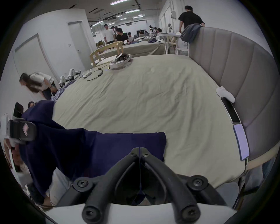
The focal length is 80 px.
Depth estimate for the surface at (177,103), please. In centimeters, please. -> 32.8 cm
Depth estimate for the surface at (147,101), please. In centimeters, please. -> 36.6 cm
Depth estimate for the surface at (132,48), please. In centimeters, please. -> 155.9 cm
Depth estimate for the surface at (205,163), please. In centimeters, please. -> 17.0 cm
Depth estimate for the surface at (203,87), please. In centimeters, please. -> 36.4 cm
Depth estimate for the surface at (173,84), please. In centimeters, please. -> 41.3 cm
